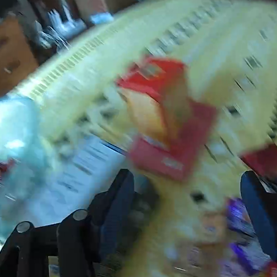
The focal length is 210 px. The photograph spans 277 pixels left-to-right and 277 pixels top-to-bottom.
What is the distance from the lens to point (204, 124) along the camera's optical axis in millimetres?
377

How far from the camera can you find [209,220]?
277mm

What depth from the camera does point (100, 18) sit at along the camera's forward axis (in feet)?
4.81

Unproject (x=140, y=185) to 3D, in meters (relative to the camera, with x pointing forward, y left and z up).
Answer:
(0.273, -0.002, -0.062)

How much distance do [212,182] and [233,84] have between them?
0.814 ft

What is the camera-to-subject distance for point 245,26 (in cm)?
60.4

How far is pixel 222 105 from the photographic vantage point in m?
0.40

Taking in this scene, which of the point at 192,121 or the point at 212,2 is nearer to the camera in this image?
the point at 192,121

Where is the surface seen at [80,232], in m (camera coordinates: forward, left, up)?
(0.078, 0.025, -0.038)

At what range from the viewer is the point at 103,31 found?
2.835 ft

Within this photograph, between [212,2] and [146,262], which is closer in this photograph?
[146,262]

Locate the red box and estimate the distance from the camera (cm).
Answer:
(160,94), 26.0 cm

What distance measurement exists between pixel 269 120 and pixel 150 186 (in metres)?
0.26

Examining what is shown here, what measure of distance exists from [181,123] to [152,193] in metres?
0.12

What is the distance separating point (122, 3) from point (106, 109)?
1473 mm

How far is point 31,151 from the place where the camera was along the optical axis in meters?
0.31

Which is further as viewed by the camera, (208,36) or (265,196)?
(208,36)

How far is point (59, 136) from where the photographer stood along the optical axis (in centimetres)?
47.8
